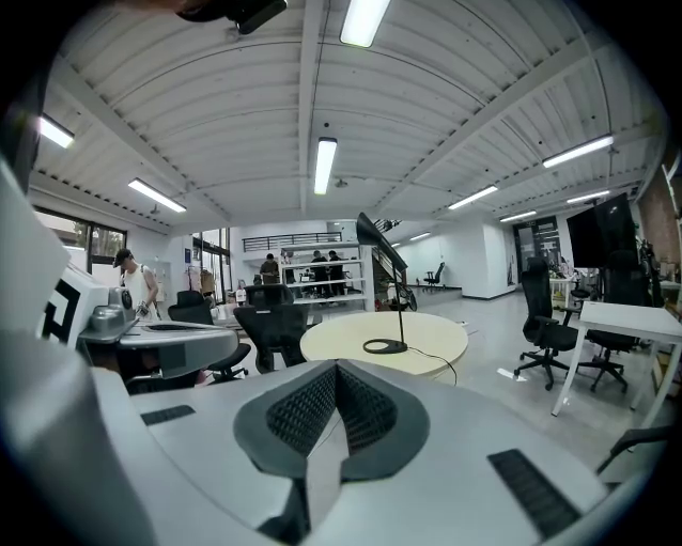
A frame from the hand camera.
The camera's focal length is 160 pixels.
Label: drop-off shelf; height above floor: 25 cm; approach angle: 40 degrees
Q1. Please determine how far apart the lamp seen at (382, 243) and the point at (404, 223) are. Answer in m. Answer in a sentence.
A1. Taking depth into account, the lamp seen at (382, 243) and the point at (404, 223) are 6.01 m apart.

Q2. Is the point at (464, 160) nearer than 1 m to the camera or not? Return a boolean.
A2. false

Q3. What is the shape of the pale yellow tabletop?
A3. The pale yellow tabletop is round.

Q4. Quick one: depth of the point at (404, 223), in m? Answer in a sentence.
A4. Measured from the camera, the point at (404, 223) is 5.99 m away.

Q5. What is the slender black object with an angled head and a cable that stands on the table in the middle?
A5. It is a desk lamp.

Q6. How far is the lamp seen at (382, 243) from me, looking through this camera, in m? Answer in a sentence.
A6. The lamp seen at (382, 243) is at a depth of 0.71 m.

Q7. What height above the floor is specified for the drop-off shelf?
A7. 25 cm

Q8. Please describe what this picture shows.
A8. The picture shows a wide-angle view of a bright indoor workspace with tables, black office chairs, white shelving and several people in the background, with grey and black gripper parts in the foreground.

